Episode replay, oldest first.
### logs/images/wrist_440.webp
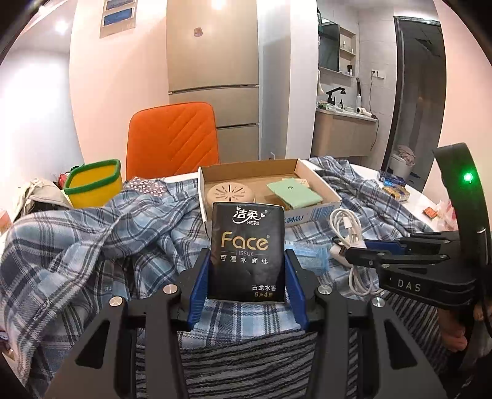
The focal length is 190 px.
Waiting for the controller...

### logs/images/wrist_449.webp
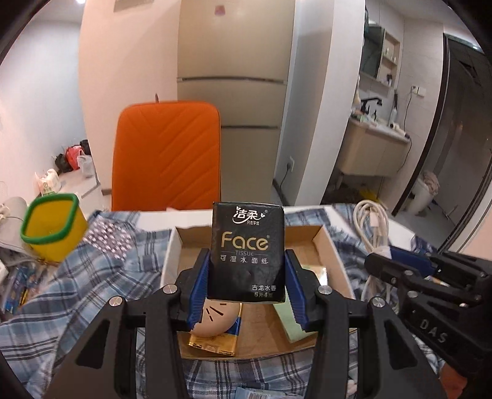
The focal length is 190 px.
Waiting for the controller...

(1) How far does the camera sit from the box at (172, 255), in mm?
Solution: Approximately 240 mm
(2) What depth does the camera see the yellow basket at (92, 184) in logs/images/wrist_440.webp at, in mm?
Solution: Approximately 272 mm
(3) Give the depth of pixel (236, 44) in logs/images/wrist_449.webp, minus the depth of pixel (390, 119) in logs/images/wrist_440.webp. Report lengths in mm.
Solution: -766 mm
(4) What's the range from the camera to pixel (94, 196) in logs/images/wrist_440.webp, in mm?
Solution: Approximately 282 mm
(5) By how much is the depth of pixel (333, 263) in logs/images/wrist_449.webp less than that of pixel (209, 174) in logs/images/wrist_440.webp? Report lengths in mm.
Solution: 155 mm
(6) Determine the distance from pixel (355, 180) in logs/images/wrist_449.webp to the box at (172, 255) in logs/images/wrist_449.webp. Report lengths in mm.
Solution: Approximately 2194 mm
